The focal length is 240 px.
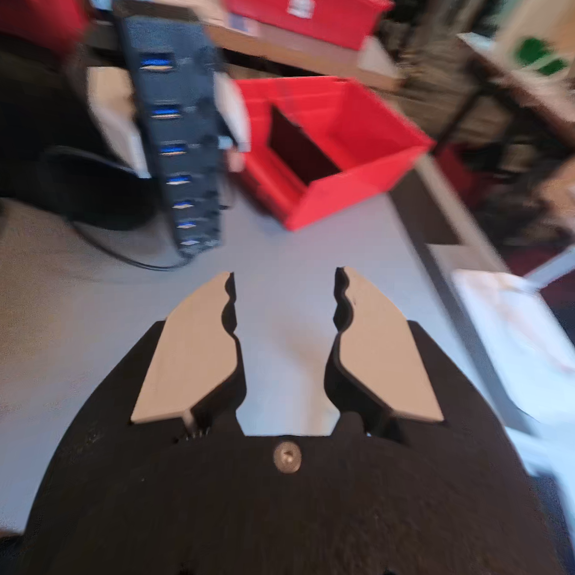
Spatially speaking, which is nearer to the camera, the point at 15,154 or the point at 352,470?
the point at 352,470

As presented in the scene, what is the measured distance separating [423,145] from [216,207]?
0.397m

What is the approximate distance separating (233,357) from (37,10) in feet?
2.621

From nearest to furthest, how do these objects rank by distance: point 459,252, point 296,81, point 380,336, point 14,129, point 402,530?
1. point 402,530
2. point 380,336
3. point 14,129
4. point 296,81
5. point 459,252

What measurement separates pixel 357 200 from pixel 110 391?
0.440m

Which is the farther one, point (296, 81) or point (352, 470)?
point (296, 81)

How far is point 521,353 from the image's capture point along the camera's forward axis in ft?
1.188

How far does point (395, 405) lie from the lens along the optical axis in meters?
0.063

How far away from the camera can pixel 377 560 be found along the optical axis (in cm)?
3.8

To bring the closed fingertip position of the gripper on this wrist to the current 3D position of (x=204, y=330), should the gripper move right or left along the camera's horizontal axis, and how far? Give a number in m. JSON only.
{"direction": "left", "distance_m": 0.029}

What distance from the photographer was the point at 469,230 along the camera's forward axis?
1.627ft

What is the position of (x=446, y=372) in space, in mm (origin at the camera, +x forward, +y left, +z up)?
(72, -47, -25)

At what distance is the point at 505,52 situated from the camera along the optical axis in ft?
5.337

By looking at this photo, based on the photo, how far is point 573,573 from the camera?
236 millimetres

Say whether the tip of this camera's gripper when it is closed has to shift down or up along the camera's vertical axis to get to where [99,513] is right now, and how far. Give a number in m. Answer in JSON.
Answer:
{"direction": "down", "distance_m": 0.048}

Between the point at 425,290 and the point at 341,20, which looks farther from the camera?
the point at 341,20

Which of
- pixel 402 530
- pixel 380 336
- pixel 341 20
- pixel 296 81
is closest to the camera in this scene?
pixel 402 530

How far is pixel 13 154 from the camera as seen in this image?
0.943 feet

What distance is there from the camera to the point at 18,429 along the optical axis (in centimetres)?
19.5

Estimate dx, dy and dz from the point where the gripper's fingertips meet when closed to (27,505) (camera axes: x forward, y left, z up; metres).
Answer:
(0.033, 0.191, -0.169)

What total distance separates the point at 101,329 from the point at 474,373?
45.9 cm

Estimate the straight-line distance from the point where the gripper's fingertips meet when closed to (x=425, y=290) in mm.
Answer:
324

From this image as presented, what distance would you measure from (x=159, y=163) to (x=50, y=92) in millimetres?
246

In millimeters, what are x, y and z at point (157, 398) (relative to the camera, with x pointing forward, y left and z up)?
(65, 35, -30)

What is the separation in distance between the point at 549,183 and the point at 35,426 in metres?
0.630

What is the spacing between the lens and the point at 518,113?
1.371 metres

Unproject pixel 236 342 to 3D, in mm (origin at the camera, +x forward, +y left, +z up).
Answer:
(82, 17, -19)
